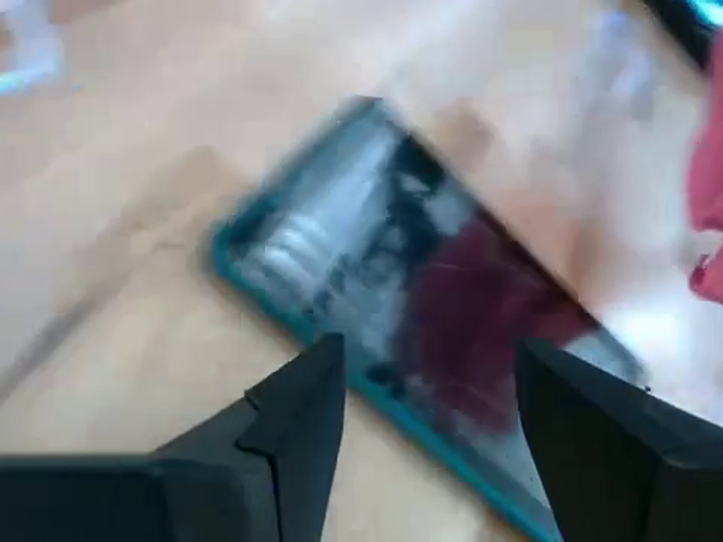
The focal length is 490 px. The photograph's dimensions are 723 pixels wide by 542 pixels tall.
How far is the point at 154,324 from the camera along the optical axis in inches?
5.74

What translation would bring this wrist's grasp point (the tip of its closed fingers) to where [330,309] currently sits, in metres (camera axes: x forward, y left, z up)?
(0.066, 0.027, 0.006)

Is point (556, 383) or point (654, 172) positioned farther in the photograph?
point (654, 172)

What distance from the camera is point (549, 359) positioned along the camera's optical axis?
88 mm

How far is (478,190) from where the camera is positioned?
242mm

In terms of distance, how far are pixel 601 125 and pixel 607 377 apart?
31.5cm

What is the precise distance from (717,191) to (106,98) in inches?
8.96

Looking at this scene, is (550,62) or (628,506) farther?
(550,62)

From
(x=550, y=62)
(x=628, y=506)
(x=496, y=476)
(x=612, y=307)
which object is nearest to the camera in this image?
(x=628, y=506)

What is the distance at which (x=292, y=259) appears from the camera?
17.5cm

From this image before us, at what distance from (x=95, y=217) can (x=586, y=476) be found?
0.145 m

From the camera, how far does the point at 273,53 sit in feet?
0.693

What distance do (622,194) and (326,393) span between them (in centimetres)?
30.4

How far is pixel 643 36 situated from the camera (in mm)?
456

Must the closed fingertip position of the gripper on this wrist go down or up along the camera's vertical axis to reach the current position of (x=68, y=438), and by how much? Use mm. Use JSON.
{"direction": "down", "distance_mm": 22}

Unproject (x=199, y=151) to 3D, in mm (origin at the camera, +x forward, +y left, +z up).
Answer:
(176, 57, 42)

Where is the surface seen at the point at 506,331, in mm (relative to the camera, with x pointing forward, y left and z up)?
(212, -64, -27)

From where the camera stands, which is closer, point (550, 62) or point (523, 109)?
point (523, 109)

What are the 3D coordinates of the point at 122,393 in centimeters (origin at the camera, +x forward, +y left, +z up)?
(13.5, 6.4, -3.3)

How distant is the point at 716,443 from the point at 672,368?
25.5cm

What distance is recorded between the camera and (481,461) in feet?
0.590

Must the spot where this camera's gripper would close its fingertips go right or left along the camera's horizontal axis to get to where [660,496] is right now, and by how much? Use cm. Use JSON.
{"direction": "right", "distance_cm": 2.0}

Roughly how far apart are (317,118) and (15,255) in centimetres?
12.1

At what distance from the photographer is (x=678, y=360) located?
0.905 ft

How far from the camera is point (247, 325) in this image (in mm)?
159

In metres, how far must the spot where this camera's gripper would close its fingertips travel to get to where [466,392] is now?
0.088

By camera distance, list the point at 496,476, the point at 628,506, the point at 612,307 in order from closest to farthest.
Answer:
the point at 628,506 < the point at 496,476 < the point at 612,307
